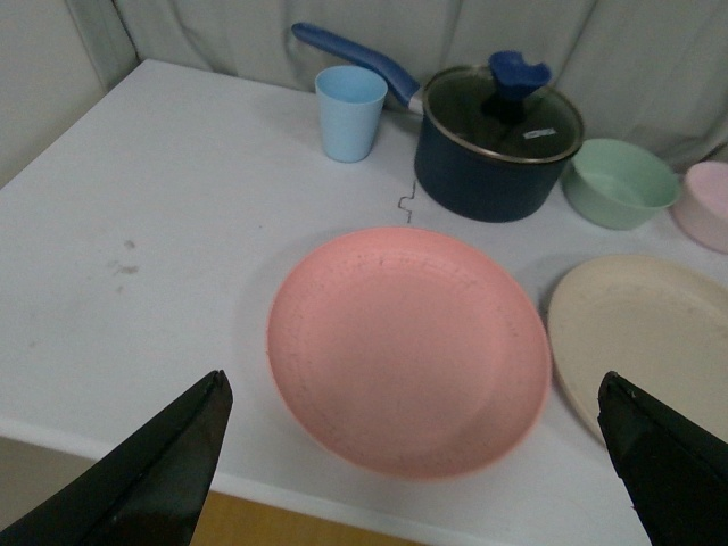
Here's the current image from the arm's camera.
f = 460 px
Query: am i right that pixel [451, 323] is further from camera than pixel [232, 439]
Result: yes
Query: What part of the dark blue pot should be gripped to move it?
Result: Its long blue handle.
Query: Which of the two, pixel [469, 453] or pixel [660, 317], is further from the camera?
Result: pixel [660, 317]
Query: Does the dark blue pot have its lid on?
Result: Yes, it does.
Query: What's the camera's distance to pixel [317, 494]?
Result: 30.8cm
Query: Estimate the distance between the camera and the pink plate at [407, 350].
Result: 37.8cm
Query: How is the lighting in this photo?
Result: The lighting is soft and rather dim, but the objects are still easy to make out.
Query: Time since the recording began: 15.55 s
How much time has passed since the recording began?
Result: 15.55 s
